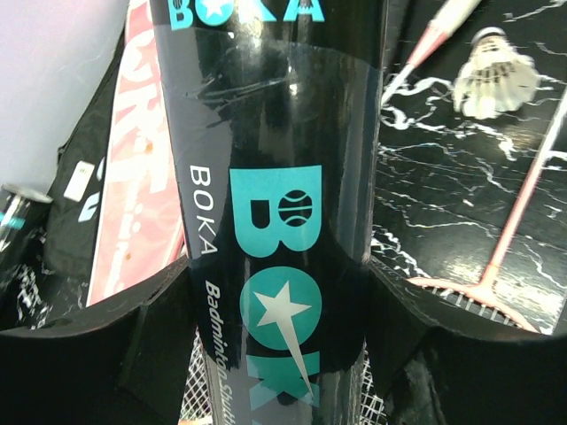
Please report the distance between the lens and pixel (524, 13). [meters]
about 0.339 meters
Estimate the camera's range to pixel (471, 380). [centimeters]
about 5.6 centimeters
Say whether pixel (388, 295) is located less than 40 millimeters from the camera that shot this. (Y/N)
N
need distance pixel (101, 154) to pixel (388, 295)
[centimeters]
about 56.2 centimeters
